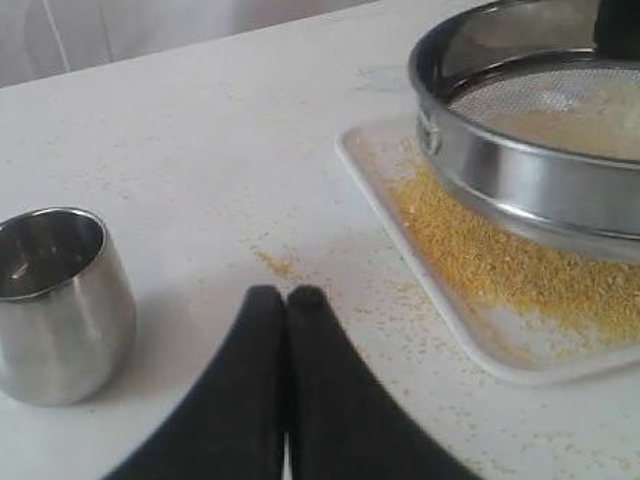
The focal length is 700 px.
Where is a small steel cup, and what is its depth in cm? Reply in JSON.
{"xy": [47, 305], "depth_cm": 30.7}
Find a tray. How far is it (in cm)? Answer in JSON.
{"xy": [393, 217], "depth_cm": 44.1}
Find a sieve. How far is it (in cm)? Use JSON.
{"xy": [579, 189], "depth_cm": 29.1}
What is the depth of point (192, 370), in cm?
35.4
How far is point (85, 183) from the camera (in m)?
0.518
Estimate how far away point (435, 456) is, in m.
0.070
